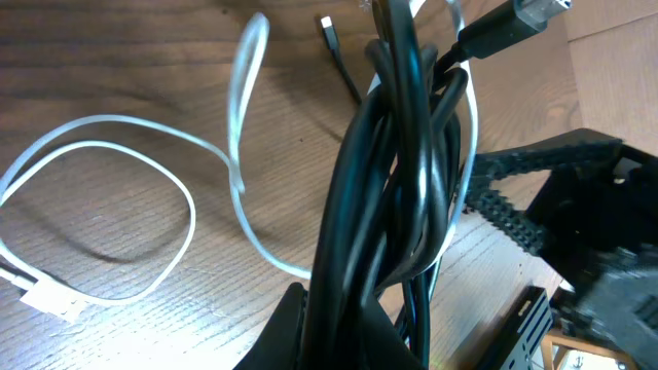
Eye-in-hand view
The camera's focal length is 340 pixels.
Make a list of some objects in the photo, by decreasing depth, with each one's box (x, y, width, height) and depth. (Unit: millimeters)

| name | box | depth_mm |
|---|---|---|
| black USB cable | [321, 16, 41, 88] | 282 |
| white cable | [0, 13, 310, 293] | 244 |

